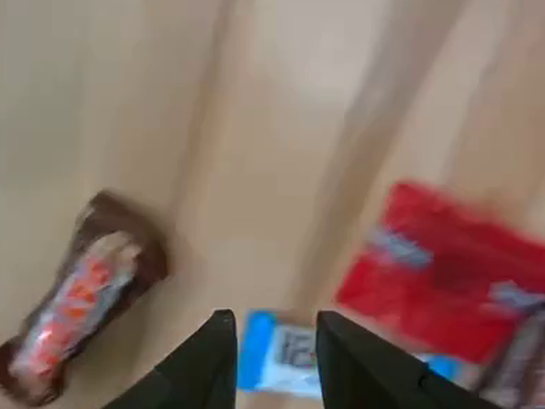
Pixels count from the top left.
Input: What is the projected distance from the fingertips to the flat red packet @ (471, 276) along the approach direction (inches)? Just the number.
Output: 3.3
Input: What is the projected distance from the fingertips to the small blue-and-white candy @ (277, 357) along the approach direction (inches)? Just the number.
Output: 2.9
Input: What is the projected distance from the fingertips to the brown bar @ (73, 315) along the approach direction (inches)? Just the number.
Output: 2.2
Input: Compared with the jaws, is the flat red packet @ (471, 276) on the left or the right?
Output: right
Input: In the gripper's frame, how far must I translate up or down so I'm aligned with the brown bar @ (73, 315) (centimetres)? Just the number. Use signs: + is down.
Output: 2.7
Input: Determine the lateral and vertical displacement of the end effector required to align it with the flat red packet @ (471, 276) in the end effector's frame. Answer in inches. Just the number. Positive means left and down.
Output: -3.6, 0.9
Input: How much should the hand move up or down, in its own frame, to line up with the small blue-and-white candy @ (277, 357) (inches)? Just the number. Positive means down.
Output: 2.2
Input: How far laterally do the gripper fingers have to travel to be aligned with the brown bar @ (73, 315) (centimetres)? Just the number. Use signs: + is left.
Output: 7.2
